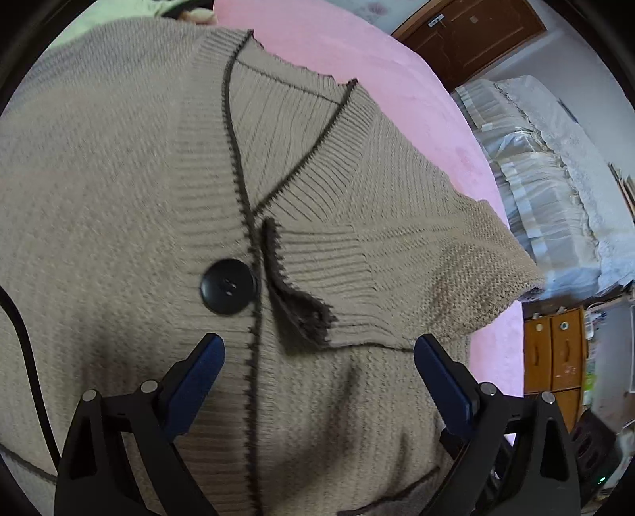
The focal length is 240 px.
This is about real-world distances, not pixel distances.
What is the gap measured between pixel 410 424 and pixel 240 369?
0.149 m

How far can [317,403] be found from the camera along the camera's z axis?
0.132m

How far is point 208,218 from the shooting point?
0.131 m

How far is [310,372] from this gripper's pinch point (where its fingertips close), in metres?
0.027

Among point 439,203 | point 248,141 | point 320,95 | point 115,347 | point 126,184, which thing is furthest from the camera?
point 439,203

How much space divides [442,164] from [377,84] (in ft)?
0.616

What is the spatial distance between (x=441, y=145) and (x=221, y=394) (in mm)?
501

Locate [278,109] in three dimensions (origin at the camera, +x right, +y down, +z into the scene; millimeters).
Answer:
(-35, -149, 191)

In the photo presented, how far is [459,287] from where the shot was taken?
0.204m

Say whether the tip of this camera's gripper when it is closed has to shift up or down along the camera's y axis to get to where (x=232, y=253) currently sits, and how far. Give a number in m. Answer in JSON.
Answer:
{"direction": "up", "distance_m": 0.044}

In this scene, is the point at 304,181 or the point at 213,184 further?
the point at 304,181

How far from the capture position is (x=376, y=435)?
0.145 meters

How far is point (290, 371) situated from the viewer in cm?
13.1

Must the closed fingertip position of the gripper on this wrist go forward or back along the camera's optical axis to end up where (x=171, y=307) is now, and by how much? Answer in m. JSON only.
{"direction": "back", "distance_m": 0.022}

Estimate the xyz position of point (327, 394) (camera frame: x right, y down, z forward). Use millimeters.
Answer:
(7, 77, 137)

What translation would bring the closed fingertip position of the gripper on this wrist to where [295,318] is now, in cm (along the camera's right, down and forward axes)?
(-1.2, -0.8, 0.4)

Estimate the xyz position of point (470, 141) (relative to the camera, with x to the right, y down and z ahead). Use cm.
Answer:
(45.1, -37.6, 53.9)

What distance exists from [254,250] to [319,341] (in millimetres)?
64

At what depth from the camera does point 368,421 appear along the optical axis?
145mm

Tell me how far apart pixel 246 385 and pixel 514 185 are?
1.265 m

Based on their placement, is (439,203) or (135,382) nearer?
(135,382)

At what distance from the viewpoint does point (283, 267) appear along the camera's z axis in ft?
0.456

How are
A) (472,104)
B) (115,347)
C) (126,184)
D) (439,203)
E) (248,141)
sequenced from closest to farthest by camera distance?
(115,347)
(126,184)
(248,141)
(439,203)
(472,104)

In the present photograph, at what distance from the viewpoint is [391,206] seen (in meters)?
0.222

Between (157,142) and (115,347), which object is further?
(157,142)

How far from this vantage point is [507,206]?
85.6 cm

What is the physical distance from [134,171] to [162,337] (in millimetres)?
102
